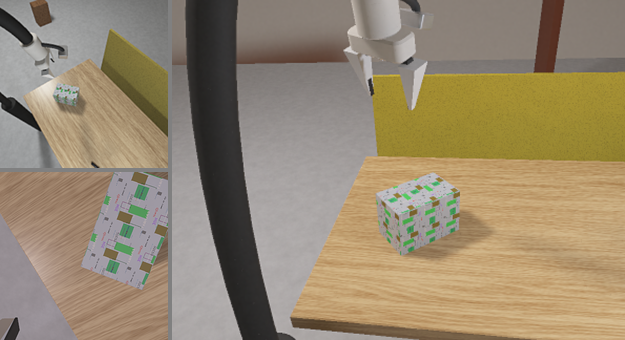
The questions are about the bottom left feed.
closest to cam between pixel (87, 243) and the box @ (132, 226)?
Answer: The box @ (132, 226).
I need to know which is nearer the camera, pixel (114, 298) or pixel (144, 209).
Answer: Pixel (144, 209).
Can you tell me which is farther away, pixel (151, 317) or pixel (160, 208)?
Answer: Pixel (151, 317).
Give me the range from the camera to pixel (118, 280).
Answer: 307 millimetres.
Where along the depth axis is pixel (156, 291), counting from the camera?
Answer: 399 millimetres.
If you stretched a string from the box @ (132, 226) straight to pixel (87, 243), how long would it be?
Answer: 126 millimetres.
